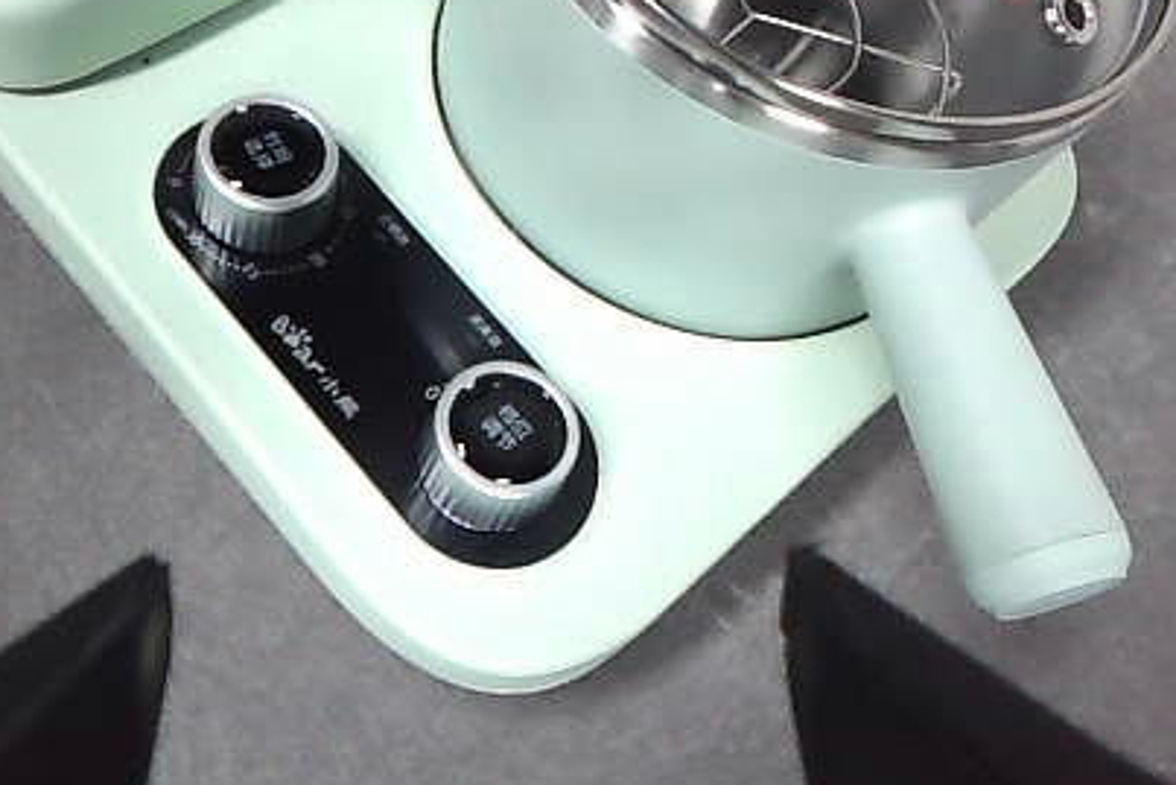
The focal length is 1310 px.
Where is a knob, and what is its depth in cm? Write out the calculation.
Location: (267, 161)
Edges: (267, 97), (267, 252)
Size in pixels = 252 − 97 = 155 px
Real size ≈ 3.7 cm
Distance = focal length × real size / size in pixels = 1310 × 3.7 / 155 = 31.3 cm
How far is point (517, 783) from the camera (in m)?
0.323
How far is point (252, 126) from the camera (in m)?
0.307
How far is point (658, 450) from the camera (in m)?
0.314
